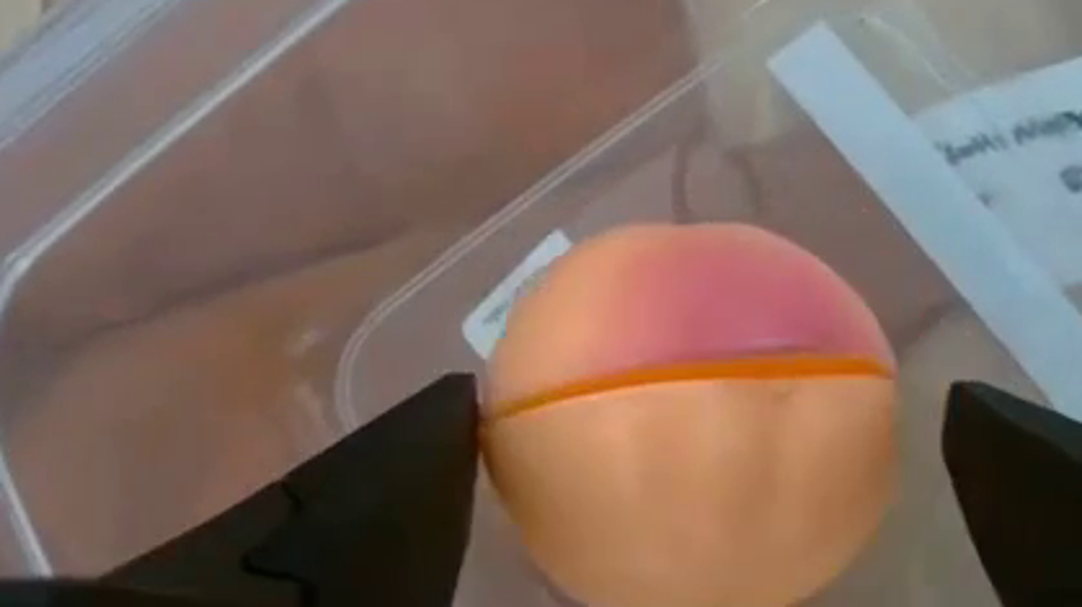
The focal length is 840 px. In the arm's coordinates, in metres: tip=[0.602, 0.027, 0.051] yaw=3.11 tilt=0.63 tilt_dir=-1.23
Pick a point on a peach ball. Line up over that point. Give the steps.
Peach ball: at (683, 427)
Spot straight below the gripper: (703, 416)
Offset right in the image ≈ 0.000 m
Offset up in the image ≈ -0.002 m
Image right, in the arm's axes = (cos(yaw), sin(yaw)) = (cos(3.11), sin(3.11)) = (-1.000, 0.032)
Image up, in the arm's axes = (-sin(yaw), cos(yaw)) = (-0.032, -1.000)
Move = offset right × image right + offset up × image up = 0.000 × (-1.000, 0.032) + (-0.002) × (-0.032, -1.000) = (0.000, 0.002) m
Target = tip + move = (0.602, 0.027) + (0.000, 0.002) = (0.602, 0.029) m
Length of the move = √(0.000² + 0.002²) = 0.002 m
Lined up before moving (within 0.02 m)? 0.002 < 0.02, so yes
